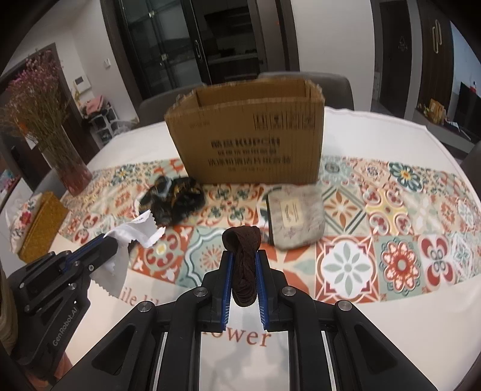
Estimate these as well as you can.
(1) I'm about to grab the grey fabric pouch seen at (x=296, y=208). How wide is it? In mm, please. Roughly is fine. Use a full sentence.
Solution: In reality, the grey fabric pouch seen at (x=296, y=208) is 78 mm wide.
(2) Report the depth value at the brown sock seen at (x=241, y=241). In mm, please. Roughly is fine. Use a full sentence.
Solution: In camera coordinates, the brown sock seen at (x=241, y=241) has a depth of 118 mm.
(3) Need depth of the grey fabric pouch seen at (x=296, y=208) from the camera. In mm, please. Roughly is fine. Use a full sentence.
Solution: The camera is separated from the grey fabric pouch seen at (x=296, y=208) by 263 mm.
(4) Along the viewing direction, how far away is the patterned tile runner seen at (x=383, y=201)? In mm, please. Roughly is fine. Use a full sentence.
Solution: The patterned tile runner seen at (x=383, y=201) has a depth from the camera of 253 mm.
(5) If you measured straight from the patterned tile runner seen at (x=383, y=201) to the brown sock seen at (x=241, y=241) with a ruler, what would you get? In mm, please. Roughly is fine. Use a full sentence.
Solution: The 3D distance between the patterned tile runner seen at (x=383, y=201) and the brown sock seen at (x=241, y=241) comes to 280 mm.
